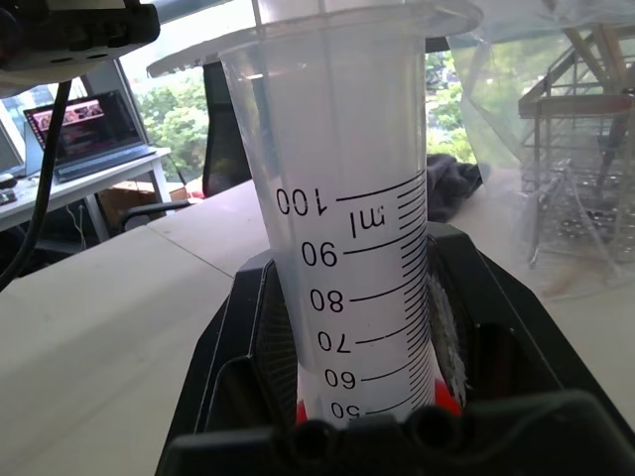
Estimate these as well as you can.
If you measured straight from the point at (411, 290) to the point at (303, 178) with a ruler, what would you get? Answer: Approximately 3.3 centimeters.
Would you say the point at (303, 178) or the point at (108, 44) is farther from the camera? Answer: The point at (108, 44).
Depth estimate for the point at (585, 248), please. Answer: Approximately 27.5 centimeters.
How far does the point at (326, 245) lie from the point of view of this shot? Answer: Approximately 7.3 centimeters.
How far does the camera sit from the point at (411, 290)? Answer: Approximately 8.1 centimeters.
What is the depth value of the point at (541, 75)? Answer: Approximately 24.9 centimeters.
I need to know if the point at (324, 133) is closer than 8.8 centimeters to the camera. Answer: Yes.
